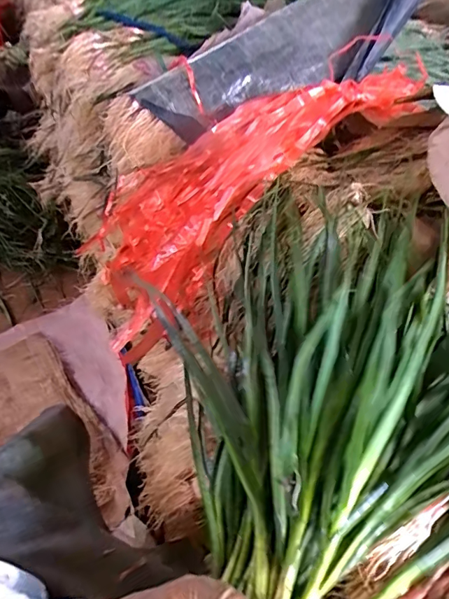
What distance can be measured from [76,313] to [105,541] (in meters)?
0.787

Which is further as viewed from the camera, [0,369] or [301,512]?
[0,369]

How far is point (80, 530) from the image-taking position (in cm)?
34.0

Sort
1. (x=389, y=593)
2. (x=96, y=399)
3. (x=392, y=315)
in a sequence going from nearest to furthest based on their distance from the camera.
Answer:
(x=389, y=593)
(x=392, y=315)
(x=96, y=399)

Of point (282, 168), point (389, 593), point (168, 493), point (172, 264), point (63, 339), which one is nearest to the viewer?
point (389, 593)

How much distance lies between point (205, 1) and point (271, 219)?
528 millimetres

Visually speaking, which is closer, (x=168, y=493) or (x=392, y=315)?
(x=392, y=315)

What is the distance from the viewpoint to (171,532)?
43.3 centimetres

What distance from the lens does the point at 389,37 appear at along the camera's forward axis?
2.225 ft

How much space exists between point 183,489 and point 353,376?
0.638 feet

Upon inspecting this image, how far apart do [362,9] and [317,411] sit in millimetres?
659

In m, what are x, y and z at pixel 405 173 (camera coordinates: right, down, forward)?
(0.225, -0.157, 0.561)

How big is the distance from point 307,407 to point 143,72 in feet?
2.573

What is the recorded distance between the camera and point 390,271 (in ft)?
1.331

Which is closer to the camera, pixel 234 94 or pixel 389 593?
pixel 389 593

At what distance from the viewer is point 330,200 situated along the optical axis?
0.478m

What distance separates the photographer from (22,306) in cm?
116.5

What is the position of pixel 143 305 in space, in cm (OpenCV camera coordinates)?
(-12.0, 0.9, 66.7)

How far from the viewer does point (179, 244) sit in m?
0.613

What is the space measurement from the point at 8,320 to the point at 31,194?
0.487m

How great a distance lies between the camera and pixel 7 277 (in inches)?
47.62

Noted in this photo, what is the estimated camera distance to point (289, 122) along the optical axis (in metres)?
0.549

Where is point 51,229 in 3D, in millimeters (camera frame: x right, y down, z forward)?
(-482, -194, 1254)
